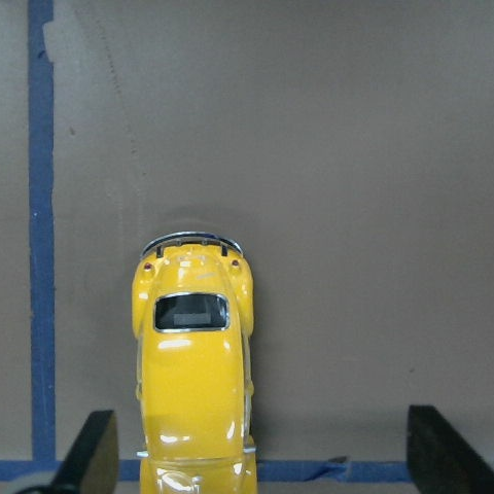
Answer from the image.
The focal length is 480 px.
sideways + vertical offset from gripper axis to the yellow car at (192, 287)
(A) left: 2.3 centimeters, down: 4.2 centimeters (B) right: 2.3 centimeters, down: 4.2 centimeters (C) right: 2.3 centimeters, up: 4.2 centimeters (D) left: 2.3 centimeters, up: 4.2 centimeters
D

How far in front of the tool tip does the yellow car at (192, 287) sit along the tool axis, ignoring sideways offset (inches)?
0.8 inches.

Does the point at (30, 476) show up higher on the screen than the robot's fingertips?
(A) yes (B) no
B

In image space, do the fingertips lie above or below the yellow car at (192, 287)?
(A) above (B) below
B

